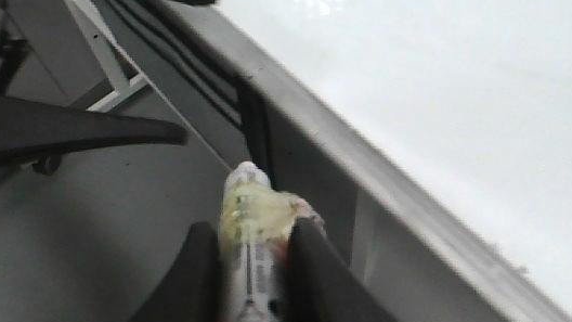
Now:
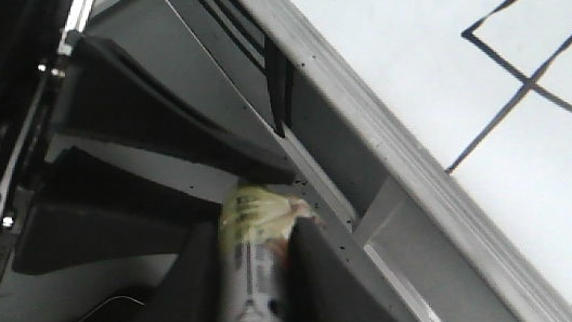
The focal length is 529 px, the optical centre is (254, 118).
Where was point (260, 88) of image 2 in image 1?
[243, 151]
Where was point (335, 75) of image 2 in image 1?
[277, 81]
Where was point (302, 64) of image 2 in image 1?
[250, 76]
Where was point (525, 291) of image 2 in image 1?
[451, 238]
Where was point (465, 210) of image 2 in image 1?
[393, 177]
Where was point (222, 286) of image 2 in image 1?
on the gripper
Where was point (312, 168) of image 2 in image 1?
hidden
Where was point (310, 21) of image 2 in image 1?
[254, 41]
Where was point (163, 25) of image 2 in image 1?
hidden
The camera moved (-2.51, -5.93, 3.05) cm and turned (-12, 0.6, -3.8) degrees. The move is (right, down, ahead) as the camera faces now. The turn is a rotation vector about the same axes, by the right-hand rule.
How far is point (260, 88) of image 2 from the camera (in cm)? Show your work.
Match in image 1: (243, 151)
Lens distortion: small
With the camera's turn undone = (243, 151) rotated by (12, -0.6, 3.8) degrees = (239, 39)
Shift in y = 39 - 88 = -49 px
Pixels from centre = 39 - 118 = -79 px
Depth = (focal length * move down - pixels from centre * move ahead) / shift = (529 * (-5.93) - (-79) * 3.05) / (-49) = (-3136.97 - (-240.95)) / (-49) = -2896.02 / (-49) = 59.1 cm
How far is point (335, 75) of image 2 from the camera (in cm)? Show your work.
Match in image 1: (277, 81)
Lens distortion: small
With the camera's turn undone = (277, 81) rotated by (12, -0.6, 3.8) degrees = (278, -32)
Shift in y = -32 - 75 = -107 px
Pixels from centre = -32 - 118 = -150 px
Depth = (focal length * move down - pixels from centre * move ahead) / shift = (529 * (-5.93) - (-150) * 3.05) / (-107) = (-3136.97 - (-457.5)) / (-107) = -2679.47 / (-107) = 25.0 cm
